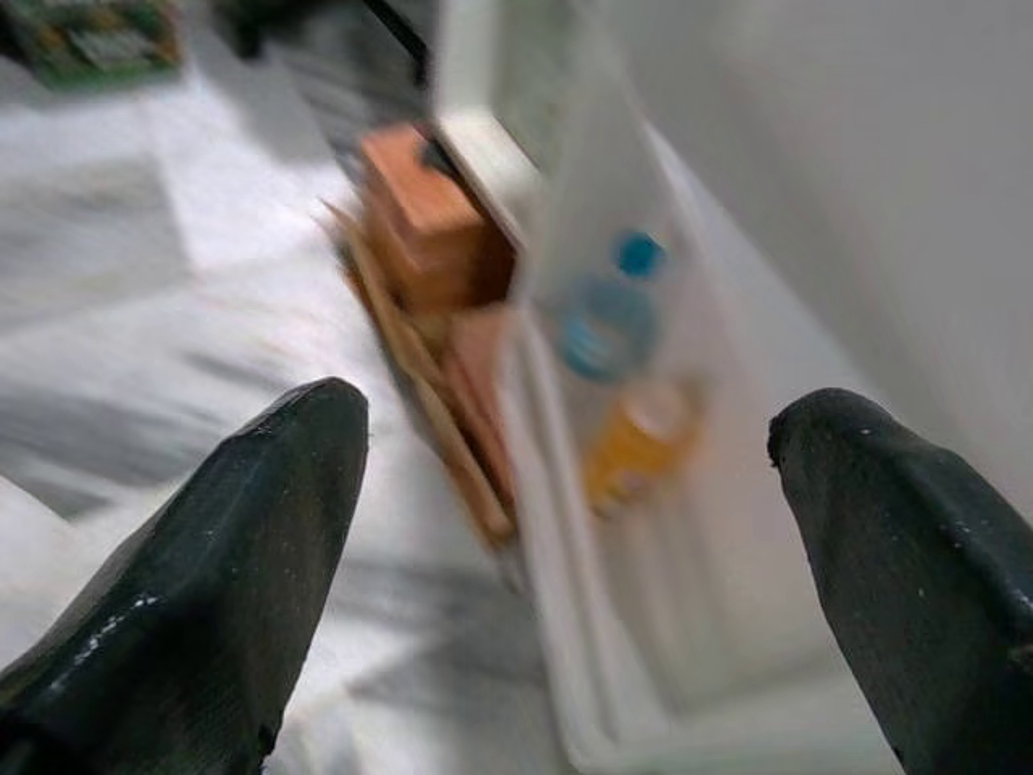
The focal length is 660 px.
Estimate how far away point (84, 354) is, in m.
0.871
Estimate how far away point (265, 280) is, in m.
0.971
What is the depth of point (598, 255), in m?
0.455
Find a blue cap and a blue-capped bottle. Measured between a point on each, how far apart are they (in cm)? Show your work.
Blue cap: at (639, 257), depth ≈ 42.3 cm
Blue-capped bottle: at (607, 323), depth ≈ 46.5 cm
Gap across the image ≈ 4.2 cm
Depth gap = 46.5 − 42.3 = 4.2 cm
Straight-line distance = √(gap across the image² + depth gap²) = √(4.2² + 4.2²) = 5.9 cm
